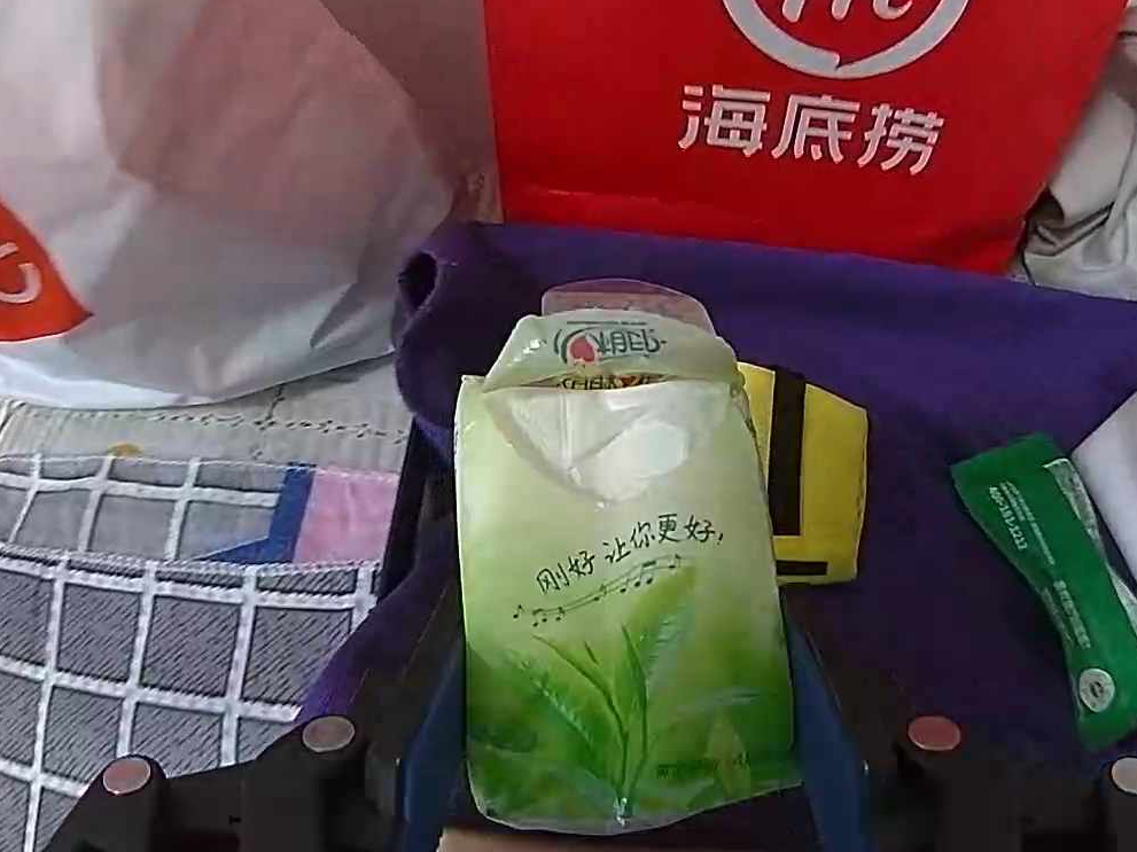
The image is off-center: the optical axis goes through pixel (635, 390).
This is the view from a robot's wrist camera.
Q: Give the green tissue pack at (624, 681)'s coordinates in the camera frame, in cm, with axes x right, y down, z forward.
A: (-0.1, 3.8, 9.8)
